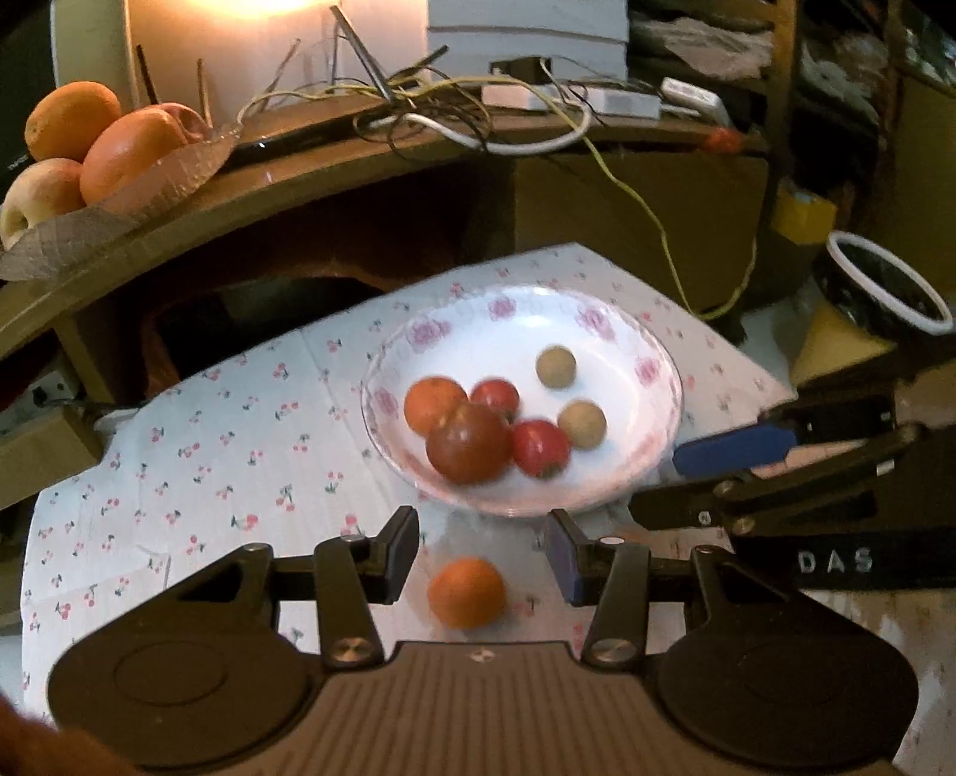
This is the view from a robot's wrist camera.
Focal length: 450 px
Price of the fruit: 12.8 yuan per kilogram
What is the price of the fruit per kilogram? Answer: The fruit costs 12.8 yuan per kilogram.
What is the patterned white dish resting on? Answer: The dish is on a table covered with a white cherry-print cloth.
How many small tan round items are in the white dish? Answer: Two.
What distance is the orange fruit at [434, 403] from the camera at? Answer: approximately 23.8 cm
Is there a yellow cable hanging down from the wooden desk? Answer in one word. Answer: Yes
